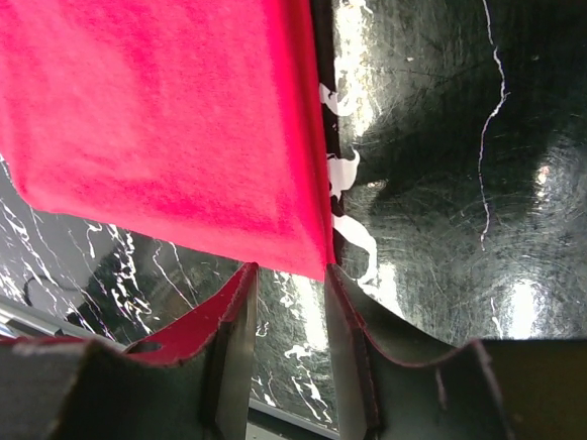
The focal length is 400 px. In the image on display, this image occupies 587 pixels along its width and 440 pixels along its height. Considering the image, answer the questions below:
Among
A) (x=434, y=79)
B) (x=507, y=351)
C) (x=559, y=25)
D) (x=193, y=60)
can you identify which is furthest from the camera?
(x=193, y=60)

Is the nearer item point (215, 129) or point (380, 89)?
point (380, 89)

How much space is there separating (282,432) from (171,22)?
0.303m

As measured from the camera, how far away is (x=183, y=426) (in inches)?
2.32

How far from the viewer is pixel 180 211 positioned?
0.195 m

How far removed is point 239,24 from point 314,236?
8.3 cm

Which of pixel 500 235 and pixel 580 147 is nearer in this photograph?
pixel 580 147

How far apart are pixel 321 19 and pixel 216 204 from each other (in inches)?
3.60

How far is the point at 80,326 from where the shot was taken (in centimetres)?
42.5

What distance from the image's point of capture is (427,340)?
77 millimetres

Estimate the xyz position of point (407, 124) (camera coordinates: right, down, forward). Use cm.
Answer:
(3.7, -3.1, 12.9)

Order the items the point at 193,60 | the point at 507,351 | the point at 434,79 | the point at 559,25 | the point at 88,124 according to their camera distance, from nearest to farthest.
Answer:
the point at 507,351 → the point at 559,25 → the point at 434,79 → the point at 193,60 → the point at 88,124

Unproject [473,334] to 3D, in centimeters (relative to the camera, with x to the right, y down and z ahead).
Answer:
(7.5, 4.8, 16.4)

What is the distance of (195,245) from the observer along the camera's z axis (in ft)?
0.672

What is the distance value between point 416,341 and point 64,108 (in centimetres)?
20.1

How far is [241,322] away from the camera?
10.2cm

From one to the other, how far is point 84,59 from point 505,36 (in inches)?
6.42

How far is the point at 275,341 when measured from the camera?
0.244 meters

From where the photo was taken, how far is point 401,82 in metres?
0.122

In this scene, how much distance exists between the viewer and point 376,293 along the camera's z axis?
179 millimetres

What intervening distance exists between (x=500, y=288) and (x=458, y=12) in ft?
0.316

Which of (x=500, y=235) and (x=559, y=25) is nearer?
(x=559, y=25)

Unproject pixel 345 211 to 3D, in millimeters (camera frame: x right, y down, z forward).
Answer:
(21, -4, 161)
